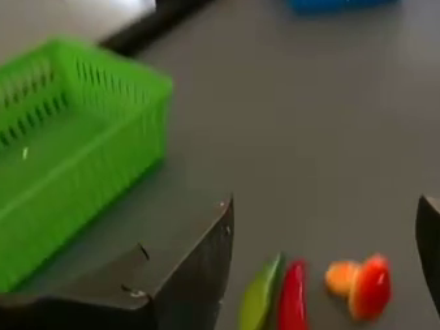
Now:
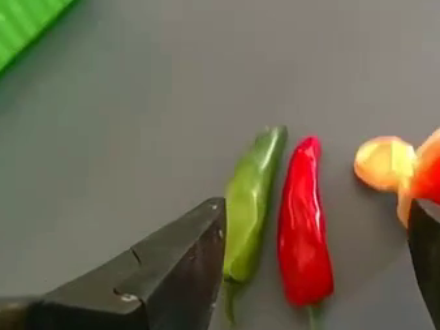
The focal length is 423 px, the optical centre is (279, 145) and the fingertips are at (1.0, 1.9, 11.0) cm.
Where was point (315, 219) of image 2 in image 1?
[300, 310]
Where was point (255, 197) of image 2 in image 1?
[265, 294]
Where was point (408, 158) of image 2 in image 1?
[355, 272]
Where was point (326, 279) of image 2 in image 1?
out of view
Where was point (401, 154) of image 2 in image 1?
[352, 271]
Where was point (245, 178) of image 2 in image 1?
[260, 282]
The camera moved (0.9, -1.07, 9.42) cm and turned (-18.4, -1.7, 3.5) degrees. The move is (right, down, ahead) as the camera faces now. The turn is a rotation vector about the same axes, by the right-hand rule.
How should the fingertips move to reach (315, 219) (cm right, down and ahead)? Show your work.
In image 1: (300, 310)
Lens distortion: small
With the camera's turn undone = (300, 310) rotated by (18.4, 1.7, -3.5) degrees = (316, 165)
Parallax in y = 165 - 219 = -54 px
Pixels from centre = 165 - 145 = 20 px
Depth = (focal length * move down - pixels from centre * move ahead) / parallax = (423 * (-1.07) - 20 * 9.42) / (-54) = (-452.61 - 188.4) / (-54) = -641.01 / (-54) = 11.9 cm
Right of the camera = (x - centre x) * depth / focal length = (315 - 279) * 11.9 / 423 = 1.0 cm
Down from the camera = (y - centre y) * depth / focal length = (219 - 145) * 11.9 / 423 = 2.1 cm
Offset = (right, down, depth) - fingertips = (1.0, 2.1, 11.9) - (1.0, 1.9, 11.0) = (0.0, 0.2, 0.9) cm
Between the fingers? maybe
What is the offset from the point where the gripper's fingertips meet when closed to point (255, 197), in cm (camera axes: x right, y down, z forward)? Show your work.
In image 1: (265, 294)
Lens distortion: small
With the camera's turn undone = (265, 294) rotated by (18.4, 1.7, -3.5) degrees = (283, 153)
Parallax in y = 153 - 197 = -44 px
Pixels from centre = 153 - 145 = 8 px
Depth = (focal length * move down - pixels from centre * move ahead) / parallax = (423 * (-1.07) - 8 * 9.42) / (-44) = (-452.61 - 75.36) / (-44) = -527.97 / (-44) = 12.0 cm
Right of the camera = (x - centre x) * depth / focal length = (255 - 279) * 12.0 / 423 = -0.7 cm
Down from the camera = (y - centre y) * depth / focal length = (197 - 145) * 12.0 / 423 = 1.5 cm
Offset = (right, down, depth) - fingertips = (-0.7, 1.5, 12.0) - (1.0, 1.9, 11.0) = (-1.7, -0.4, 1.0) cm
Between the fingers? maybe
